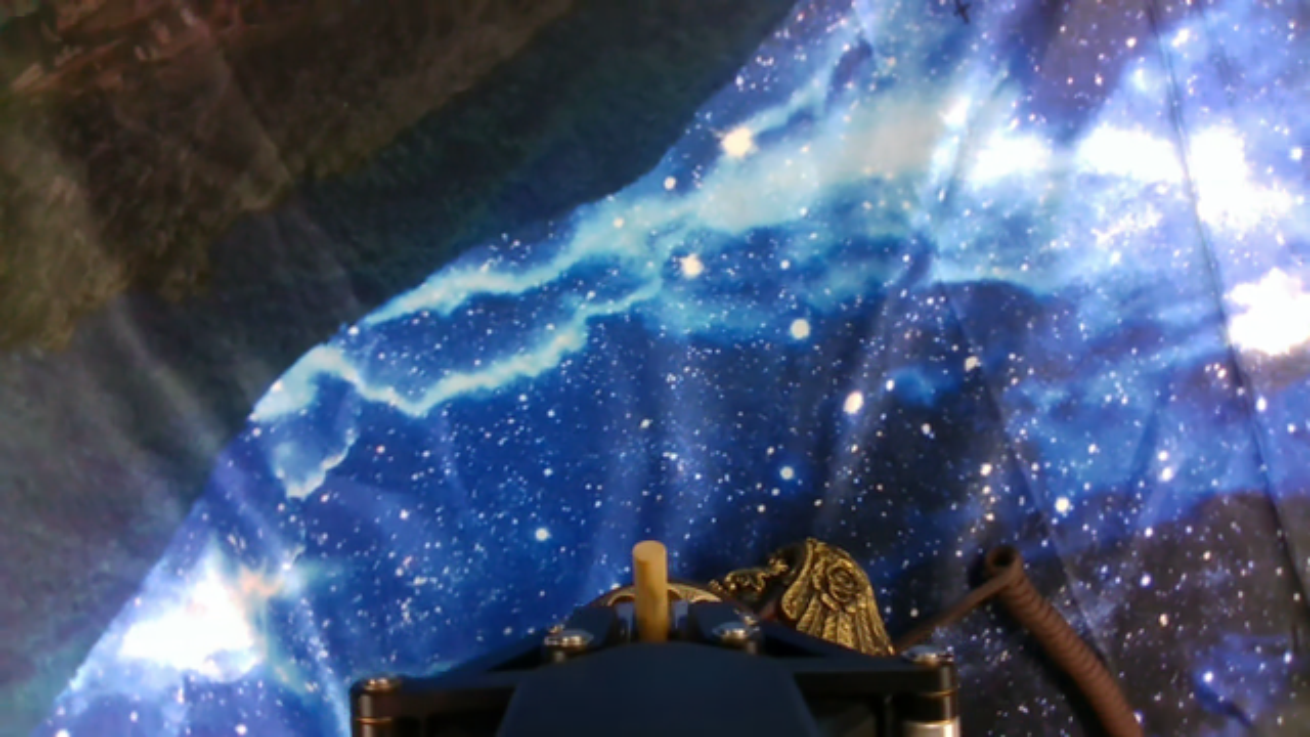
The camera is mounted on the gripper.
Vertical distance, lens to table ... 0.351 metres
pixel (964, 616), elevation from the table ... 0.000 metres
